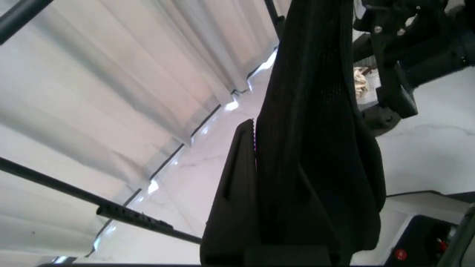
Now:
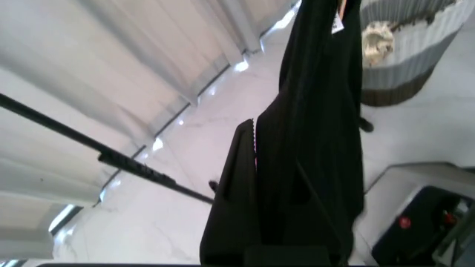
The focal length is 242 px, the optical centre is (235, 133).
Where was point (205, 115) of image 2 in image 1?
[199, 154]
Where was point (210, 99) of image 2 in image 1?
[203, 138]
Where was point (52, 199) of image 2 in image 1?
[42, 253]
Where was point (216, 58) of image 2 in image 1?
[207, 100]
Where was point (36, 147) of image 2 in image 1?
[29, 199]
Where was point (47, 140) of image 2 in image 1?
[40, 191]
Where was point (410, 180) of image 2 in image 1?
[401, 210]
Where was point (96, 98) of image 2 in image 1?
[91, 145]
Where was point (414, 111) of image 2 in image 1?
[397, 141]
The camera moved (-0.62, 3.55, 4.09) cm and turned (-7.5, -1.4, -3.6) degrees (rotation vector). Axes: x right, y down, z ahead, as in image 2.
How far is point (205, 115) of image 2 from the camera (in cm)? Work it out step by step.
In image 1: (199, 154)
Lens distortion: small
Without the rotation = (199, 154) rotated by (7.5, 1.4, 3.6) degrees = (205, 120)
Disparity in y = 120 - 115 = 5 px, too small to triangulate
Depth by eye ~ 156.2 cm
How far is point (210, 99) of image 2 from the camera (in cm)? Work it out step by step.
In image 1: (203, 138)
Lens distortion: small
Without the rotation = (203, 138) rotated by (7.5, 1.4, 3.6) degrees = (210, 104)
Disparity in y = 104 - 99 = 5 px, too small to triangulate
Depth by eye ~ 160.9 cm
